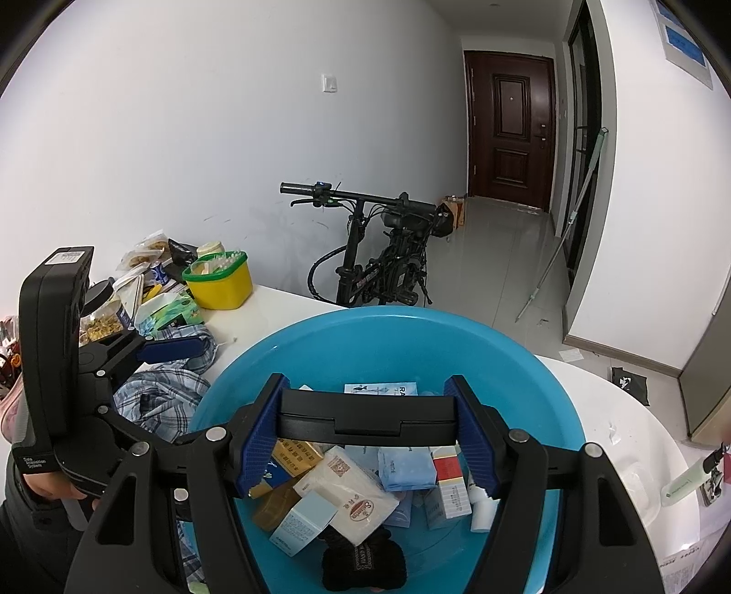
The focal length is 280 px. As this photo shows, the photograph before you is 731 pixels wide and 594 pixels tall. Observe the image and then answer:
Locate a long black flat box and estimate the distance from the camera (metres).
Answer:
(368, 414), 0.101 metres

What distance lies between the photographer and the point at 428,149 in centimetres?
208.3

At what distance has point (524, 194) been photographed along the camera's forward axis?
3.113m

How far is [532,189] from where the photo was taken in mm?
3012

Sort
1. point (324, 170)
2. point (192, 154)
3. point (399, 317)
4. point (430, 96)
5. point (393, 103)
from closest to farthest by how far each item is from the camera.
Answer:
point (399, 317) → point (192, 154) → point (324, 170) → point (393, 103) → point (430, 96)

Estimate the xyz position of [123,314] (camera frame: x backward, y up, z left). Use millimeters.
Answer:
(-373, -14, 439)

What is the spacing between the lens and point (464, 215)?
292.0cm

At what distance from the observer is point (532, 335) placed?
1420mm

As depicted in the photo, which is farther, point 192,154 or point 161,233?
point 192,154

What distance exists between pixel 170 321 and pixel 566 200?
3250 mm

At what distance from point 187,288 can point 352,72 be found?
4.239 feet

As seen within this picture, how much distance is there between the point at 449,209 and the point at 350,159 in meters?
1.584

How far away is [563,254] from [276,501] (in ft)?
9.372

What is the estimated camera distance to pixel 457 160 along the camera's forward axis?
9.485 ft

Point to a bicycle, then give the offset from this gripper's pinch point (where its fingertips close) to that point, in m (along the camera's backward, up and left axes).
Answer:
(379, 261), offset (-1.083, 0.232, -0.069)

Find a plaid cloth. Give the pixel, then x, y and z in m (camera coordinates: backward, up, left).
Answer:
(160, 398), at (-0.316, -0.134, 0.297)

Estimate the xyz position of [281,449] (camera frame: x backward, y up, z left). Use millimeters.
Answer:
(-200, -116, 66)

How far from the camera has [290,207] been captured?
3.479ft

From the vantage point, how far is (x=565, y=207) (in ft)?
7.442

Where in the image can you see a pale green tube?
(685, 480)

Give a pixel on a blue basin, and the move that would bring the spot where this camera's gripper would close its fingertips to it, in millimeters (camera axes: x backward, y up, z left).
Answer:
(539, 393), offset (-88, -45, -164)

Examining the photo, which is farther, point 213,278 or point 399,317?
point 213,278
